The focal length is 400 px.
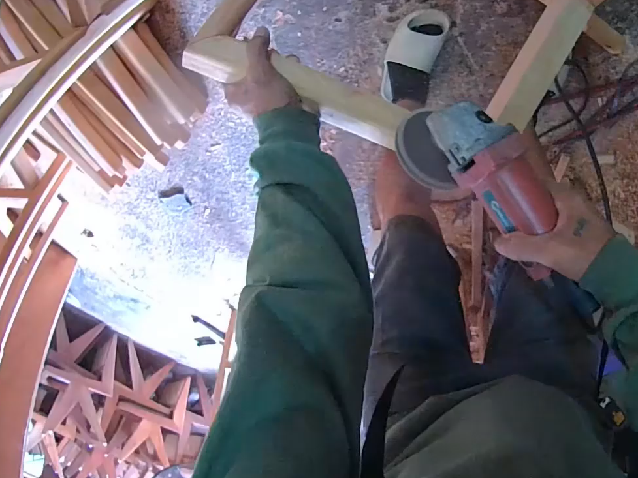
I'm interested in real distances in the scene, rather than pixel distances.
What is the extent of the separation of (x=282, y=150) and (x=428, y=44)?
56.3cm

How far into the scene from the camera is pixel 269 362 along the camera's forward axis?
0.918 ft

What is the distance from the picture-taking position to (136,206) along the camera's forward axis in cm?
145.1

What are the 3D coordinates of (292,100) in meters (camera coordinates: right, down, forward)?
(-0.032, -0.141, 0.400)

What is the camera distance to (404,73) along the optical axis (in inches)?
32.38

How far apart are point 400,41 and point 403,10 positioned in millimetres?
72

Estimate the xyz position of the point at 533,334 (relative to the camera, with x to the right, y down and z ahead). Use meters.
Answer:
(0.290, 0.135, 0.486)

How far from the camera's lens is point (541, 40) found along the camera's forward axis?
39.2 cm

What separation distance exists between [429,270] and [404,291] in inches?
1.95

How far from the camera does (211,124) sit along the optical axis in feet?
3.621

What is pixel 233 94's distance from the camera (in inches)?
16.53

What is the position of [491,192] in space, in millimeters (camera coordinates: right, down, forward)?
(157, -44, 345)

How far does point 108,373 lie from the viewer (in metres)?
2.420

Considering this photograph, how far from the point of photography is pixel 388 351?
507mm

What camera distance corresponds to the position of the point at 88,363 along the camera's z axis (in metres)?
2.539
